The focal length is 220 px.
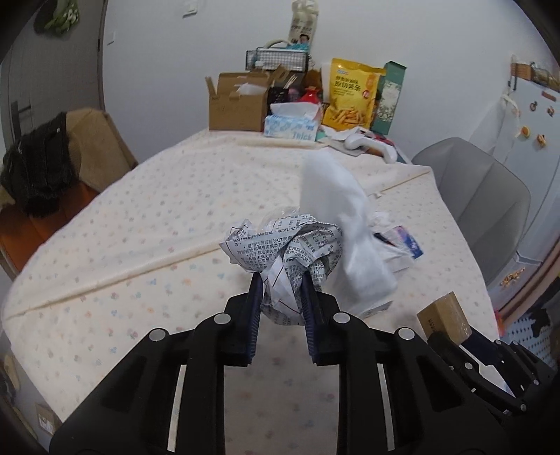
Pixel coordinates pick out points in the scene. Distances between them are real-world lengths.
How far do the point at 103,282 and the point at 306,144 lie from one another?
0.489 meters

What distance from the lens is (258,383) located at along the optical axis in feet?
0.444

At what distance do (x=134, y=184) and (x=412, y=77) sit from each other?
3.764ft

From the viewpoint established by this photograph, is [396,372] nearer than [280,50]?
Yes

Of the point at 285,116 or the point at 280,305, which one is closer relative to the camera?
the point at 280,305

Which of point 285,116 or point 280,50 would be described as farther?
point 280,50

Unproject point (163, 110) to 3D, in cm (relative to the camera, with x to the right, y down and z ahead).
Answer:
(-69.5, -68.1, 101.6)

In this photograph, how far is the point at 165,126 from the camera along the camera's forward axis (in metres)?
1.079

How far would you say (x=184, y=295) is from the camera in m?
0.188

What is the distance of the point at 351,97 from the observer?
666 mm

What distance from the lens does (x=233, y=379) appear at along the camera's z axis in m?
0.135

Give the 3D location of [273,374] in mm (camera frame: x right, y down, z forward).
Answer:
(-5, 120, 142)

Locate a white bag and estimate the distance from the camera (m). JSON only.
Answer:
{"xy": [350, 228], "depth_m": 0.117}

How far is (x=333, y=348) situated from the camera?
0.065m

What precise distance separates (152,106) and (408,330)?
1478mm

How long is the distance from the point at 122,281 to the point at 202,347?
19.2cm

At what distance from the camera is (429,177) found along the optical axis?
0.499m

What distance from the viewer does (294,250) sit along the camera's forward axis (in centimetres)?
10.7

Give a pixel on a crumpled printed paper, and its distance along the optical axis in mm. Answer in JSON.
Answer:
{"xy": [284, 252], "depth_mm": 108}
